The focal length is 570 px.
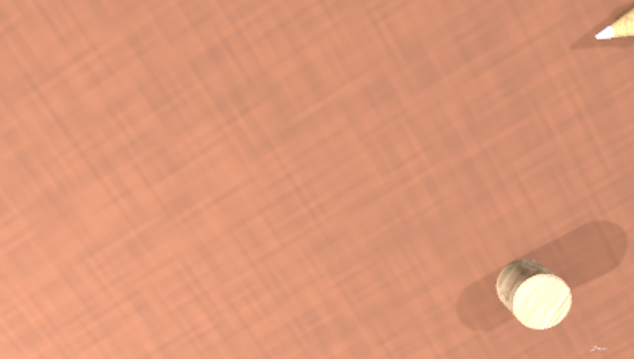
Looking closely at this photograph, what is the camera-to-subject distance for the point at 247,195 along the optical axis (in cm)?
26.8

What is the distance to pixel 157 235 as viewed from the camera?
0.888 feet

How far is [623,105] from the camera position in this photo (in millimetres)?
265

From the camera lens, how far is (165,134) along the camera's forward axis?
0.264m

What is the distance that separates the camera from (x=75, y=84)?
260 mm

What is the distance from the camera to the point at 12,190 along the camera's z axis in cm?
26.7

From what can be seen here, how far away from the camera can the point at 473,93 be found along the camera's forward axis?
10.35 inches
